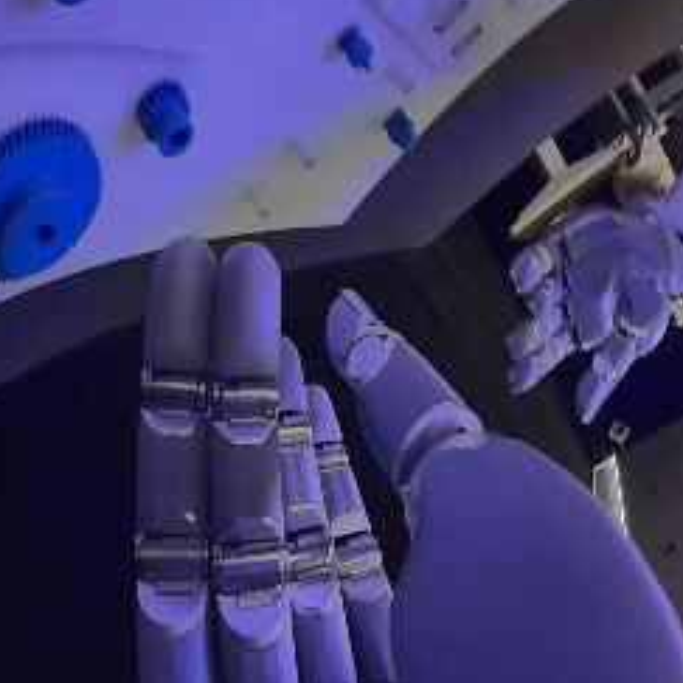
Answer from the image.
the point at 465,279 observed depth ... 76.4 inches
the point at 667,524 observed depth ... 62.3 inches
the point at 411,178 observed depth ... 17.6 inches
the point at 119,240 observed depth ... 8.2 inches
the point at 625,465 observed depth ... 92.0 inches
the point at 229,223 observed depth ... 11.1 inches
